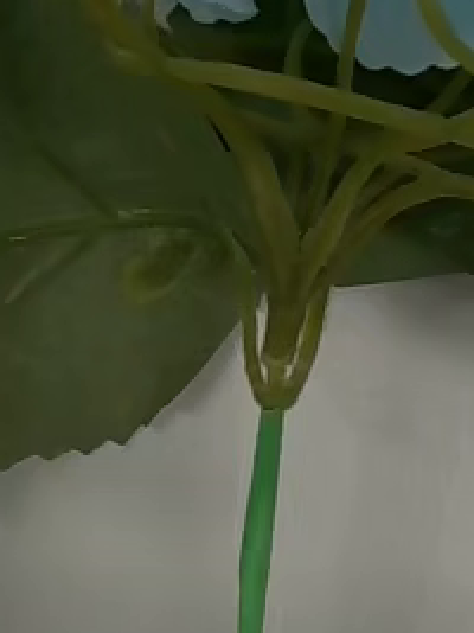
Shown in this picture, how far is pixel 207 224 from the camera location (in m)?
0.147

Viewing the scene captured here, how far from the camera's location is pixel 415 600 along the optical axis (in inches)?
6.30

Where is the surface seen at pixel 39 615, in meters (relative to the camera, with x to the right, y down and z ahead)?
(-0.037, 0.057, 0.181)

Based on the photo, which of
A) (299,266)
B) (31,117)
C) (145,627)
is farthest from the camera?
(145,627)

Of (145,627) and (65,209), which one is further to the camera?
(145,627)

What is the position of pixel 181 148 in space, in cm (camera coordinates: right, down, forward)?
(-0.8, -2.6, 14.3)

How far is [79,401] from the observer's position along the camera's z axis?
0.529ft

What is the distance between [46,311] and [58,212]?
0.054 ft

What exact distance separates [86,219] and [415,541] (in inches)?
3.02

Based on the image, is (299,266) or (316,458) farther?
(316,458)

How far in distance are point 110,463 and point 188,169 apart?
2.23 inches

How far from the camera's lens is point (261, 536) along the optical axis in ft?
0.514

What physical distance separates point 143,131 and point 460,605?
95mm

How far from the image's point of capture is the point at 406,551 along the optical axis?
15.8 centimetres

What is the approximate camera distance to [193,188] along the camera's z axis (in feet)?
0.478

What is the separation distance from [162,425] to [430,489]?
4.7cm

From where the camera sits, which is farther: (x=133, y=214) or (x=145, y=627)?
(x=145, y=627)

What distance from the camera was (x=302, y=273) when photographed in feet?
0.378

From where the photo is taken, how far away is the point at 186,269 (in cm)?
15.2

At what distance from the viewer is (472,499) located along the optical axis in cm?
15.3

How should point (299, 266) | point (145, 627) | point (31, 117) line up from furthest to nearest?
point (145, 627)
point (31, 117)
point (299, 266)

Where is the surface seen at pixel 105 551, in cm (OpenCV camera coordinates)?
(-2.4, 4.3, 17.4)

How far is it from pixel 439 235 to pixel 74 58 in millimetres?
61
